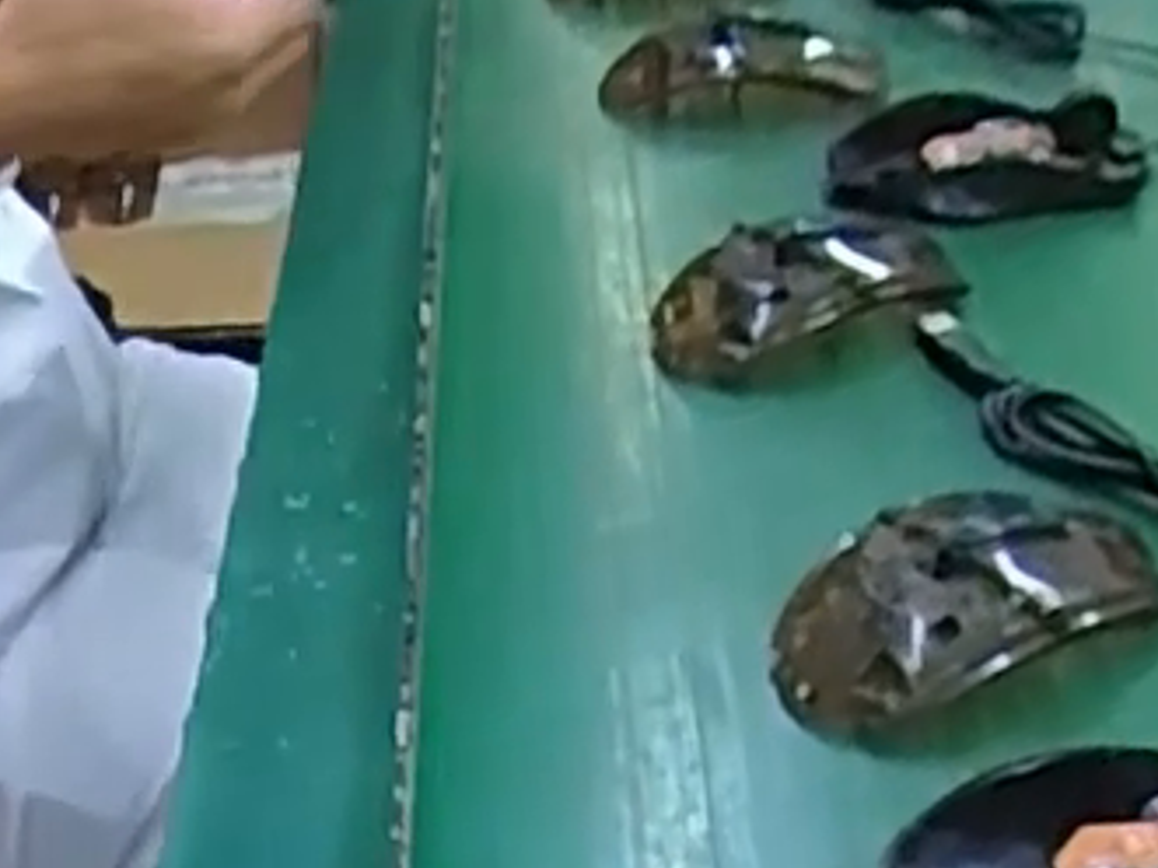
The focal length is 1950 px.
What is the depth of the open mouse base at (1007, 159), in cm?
69.3
